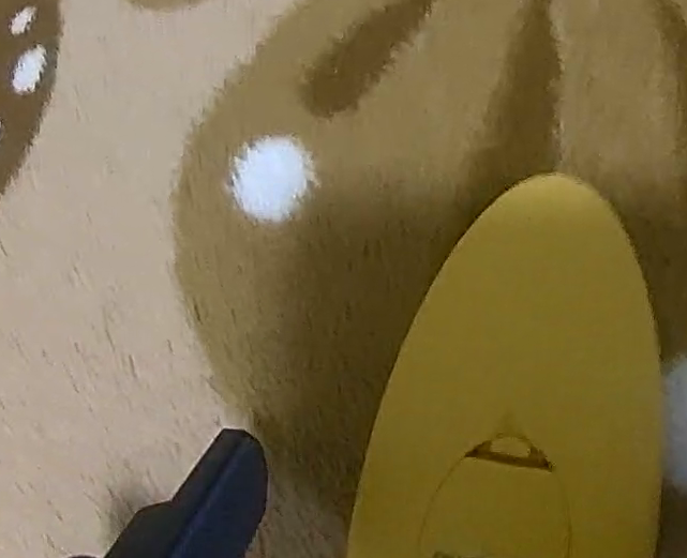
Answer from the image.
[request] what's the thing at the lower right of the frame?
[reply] a smooth yellow oval plastic object
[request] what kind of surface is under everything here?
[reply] It's a soft, fuzzy beige fabric with a brown printed pattern.
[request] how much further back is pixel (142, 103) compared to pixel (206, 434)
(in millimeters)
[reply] 35 millimetres
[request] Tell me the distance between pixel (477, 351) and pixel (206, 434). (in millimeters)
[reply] 60 millimetres
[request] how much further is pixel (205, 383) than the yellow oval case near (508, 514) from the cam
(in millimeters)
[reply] 34 millimetres
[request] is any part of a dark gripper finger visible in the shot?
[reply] Yes, a dark finger pokes in at the bottom left.
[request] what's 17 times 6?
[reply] 17 times 6 is 102.
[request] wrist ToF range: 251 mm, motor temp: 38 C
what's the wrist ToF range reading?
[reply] 251 mm
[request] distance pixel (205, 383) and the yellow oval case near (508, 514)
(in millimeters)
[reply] 68 millimetres
